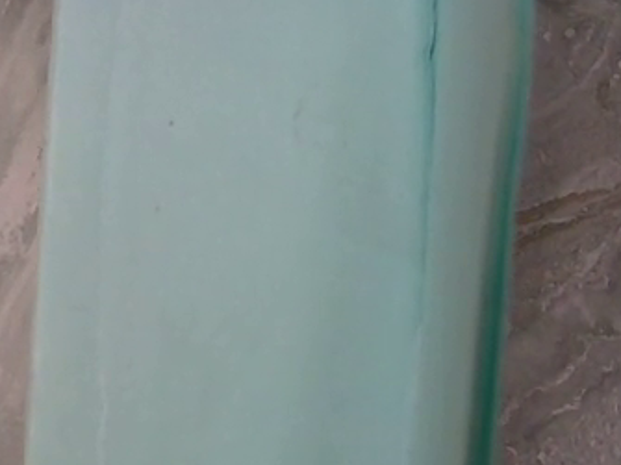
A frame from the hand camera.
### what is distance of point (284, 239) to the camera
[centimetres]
Estimated at 6.9 centimetres.

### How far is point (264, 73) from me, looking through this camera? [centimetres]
Around 7.1 centimetres.

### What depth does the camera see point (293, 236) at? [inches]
Somewhere near 2.7 inches.

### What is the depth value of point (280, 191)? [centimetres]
Close to 6.9 centimetres.

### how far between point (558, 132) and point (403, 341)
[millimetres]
About 152 millimetres apart.

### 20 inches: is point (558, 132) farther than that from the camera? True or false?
false

